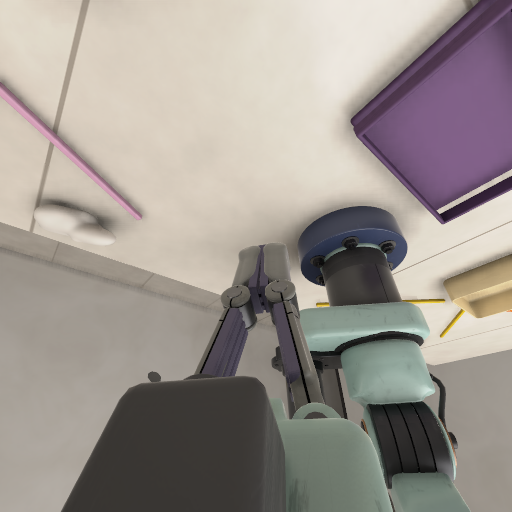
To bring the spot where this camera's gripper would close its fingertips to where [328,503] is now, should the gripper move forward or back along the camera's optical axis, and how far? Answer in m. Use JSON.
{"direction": "back", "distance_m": 0.088}

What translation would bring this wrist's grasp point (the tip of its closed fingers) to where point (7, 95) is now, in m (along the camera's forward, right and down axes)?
(0.131, -0.243, -0.163)

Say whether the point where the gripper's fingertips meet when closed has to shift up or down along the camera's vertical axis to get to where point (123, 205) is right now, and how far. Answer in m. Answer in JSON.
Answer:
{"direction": "up", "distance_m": 0.079}

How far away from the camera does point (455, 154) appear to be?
0.328 metres

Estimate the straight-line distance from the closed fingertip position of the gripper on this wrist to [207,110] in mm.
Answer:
232

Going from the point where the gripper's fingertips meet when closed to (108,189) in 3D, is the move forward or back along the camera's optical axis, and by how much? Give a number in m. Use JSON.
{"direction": "forward", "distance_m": 0.225}

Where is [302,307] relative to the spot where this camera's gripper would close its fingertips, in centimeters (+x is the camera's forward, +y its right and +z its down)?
(55.8, 11.5, 12.3)

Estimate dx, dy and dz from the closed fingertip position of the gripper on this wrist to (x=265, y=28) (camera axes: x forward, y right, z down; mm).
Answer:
(102, 4, -204)

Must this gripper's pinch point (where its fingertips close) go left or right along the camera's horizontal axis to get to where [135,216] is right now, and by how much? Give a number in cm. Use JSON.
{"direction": "left", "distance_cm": 18.1}

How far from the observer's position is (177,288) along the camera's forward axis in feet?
7.073

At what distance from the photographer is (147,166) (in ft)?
1.108

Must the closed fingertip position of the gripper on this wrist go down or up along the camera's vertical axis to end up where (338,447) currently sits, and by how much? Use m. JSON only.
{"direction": "down", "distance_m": 0.025}

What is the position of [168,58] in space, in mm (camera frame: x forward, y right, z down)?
(246, -80, -181)

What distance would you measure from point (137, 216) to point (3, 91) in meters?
0.183

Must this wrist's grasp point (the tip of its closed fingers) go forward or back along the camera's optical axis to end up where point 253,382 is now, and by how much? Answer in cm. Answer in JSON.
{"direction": "back", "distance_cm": 9.1}

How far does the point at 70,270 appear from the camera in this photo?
73.39 inches

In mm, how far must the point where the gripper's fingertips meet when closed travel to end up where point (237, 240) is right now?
336

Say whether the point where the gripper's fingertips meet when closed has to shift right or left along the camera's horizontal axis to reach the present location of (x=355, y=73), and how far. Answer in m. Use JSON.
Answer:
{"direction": "right", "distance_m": 0.093}
